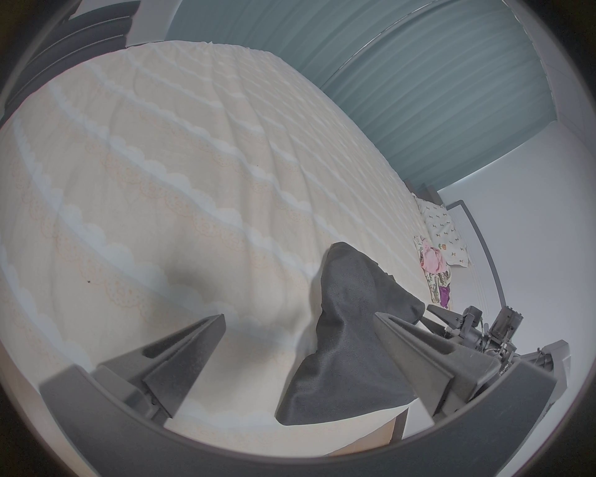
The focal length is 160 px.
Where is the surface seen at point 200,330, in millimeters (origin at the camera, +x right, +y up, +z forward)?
(-49, -47, 67)

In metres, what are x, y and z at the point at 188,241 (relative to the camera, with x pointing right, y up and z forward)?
(-0.083, -0.002, 0.111)

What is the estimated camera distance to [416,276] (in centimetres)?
46.6

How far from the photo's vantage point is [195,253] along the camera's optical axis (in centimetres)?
11.1

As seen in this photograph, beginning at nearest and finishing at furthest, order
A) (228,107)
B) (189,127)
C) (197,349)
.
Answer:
(197,349)
(189,127)
(228,107)

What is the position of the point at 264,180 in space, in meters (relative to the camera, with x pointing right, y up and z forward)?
(-0.038, 0.069, 0.184)

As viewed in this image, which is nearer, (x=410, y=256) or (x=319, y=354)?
(x=319, y=354)

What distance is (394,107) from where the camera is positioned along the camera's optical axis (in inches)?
39.27

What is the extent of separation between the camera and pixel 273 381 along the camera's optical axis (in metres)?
0.106

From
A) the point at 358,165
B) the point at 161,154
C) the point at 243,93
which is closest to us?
the point at 161,154

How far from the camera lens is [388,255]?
0.353 meters

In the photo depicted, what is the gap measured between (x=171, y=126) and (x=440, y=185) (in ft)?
7.631

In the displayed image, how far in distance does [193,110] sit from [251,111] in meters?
0.104

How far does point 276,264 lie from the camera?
0.154 meters

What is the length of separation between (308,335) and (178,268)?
0.424 ft

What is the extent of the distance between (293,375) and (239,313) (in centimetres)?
7.7

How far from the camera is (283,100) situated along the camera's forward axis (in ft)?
1.101

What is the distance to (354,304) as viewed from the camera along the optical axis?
0.173 m

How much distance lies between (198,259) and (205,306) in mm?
35

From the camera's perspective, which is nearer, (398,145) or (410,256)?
(410,256)

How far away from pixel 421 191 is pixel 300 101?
1891mm

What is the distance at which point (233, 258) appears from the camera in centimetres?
13.0

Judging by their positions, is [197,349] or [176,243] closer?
[197,349]
